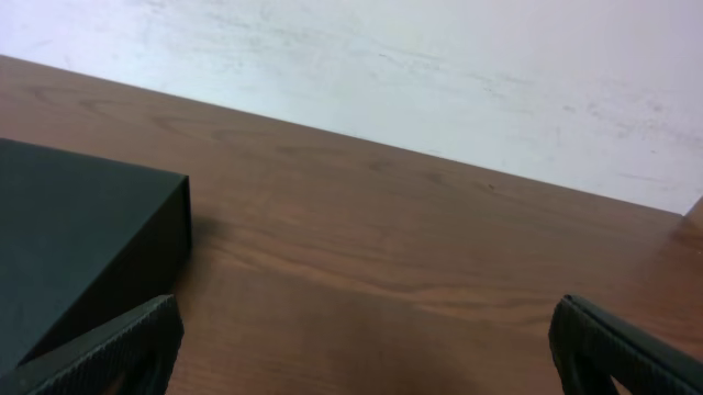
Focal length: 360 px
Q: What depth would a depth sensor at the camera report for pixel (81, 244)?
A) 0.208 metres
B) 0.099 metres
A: A
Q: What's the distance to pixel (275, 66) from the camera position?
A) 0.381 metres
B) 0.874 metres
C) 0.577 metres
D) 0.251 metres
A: C
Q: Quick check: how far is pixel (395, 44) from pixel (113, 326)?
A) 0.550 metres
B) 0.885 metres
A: A
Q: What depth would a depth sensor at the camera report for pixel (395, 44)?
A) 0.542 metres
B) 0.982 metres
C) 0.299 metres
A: A
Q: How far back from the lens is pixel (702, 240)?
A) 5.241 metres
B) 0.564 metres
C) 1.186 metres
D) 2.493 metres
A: B
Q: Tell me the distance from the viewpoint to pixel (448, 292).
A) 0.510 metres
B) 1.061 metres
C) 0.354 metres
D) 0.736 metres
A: C
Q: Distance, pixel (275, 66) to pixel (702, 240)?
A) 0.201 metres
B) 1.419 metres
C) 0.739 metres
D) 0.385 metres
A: C
